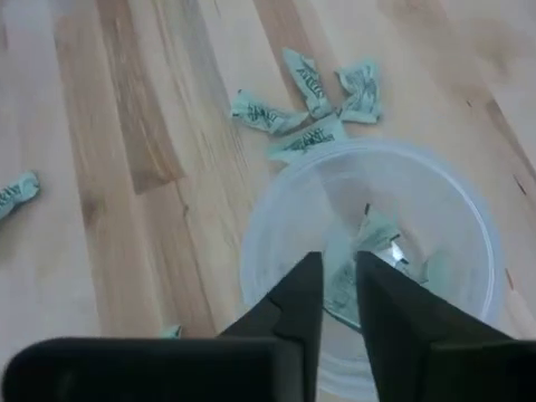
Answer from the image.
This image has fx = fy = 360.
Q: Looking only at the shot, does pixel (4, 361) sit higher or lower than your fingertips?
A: Lower.
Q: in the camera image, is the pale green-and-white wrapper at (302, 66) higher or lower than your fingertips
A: Higher.
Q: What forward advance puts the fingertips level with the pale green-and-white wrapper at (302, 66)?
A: 18.2 centimetres.
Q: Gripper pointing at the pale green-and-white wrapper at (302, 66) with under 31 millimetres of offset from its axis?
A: Nope.
